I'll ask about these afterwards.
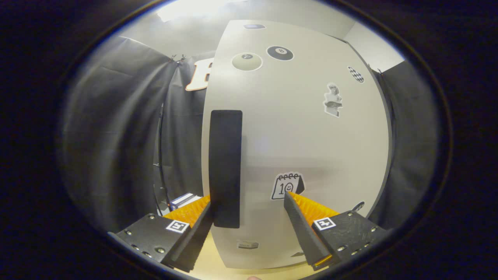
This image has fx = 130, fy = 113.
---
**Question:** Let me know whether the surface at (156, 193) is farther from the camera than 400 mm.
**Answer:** Yes.

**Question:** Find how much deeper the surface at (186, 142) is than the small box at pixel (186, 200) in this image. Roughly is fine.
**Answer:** 234 mm.

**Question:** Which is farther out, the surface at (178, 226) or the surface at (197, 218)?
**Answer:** The surface at (197, 218).

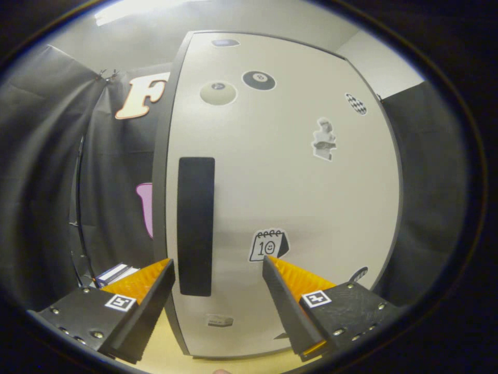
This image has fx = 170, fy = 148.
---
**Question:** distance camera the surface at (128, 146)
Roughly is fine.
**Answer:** 583 mm.

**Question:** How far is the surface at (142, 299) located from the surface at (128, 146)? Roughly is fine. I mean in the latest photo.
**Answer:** 750 mm.

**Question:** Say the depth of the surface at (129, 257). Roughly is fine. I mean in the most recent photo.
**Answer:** 570 mm.

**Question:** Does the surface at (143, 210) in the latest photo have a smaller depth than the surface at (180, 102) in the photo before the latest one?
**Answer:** Yes.

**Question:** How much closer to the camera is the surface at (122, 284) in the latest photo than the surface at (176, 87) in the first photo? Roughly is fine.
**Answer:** 643 mm.

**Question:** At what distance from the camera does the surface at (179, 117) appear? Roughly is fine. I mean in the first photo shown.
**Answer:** 715 mm.

